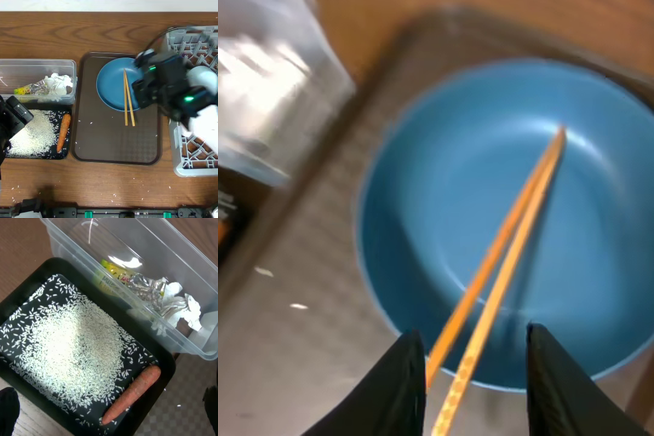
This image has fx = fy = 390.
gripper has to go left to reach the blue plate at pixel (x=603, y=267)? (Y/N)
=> N
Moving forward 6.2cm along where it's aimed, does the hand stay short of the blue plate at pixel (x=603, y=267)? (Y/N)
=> Y
